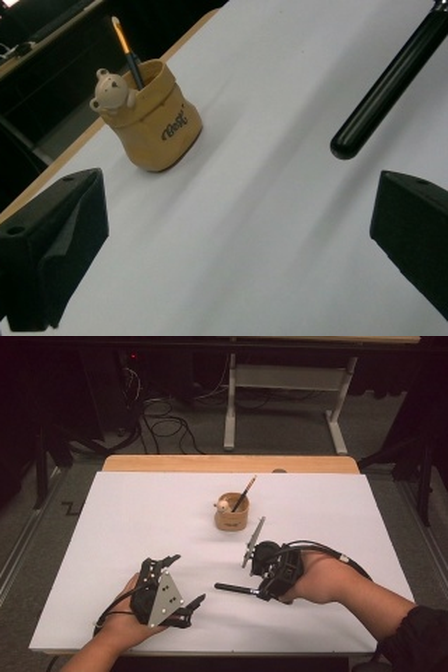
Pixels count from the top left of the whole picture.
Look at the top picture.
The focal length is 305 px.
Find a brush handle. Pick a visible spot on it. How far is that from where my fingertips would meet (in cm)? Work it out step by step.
Where the fingertips would meet: pixel (235, 188), depth ≈ 11.4 cm
Brush handle: pixel (395, 77), depth ≈ 12.4 cm
Ahead = object depth - fingertip depth = 12.4 - 11.4 = 1.0 cm
Right of the fingertips ≈ 6.7 cm
Down from the fingertips ≈ -4.5 cm
Straight-line distance = √(ahead² + right² + down²) = √(1.0² + 6.7² + (-4.5)²) = 8.1 cm
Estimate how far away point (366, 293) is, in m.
0.148
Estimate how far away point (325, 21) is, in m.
0.349
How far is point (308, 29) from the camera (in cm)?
35.4
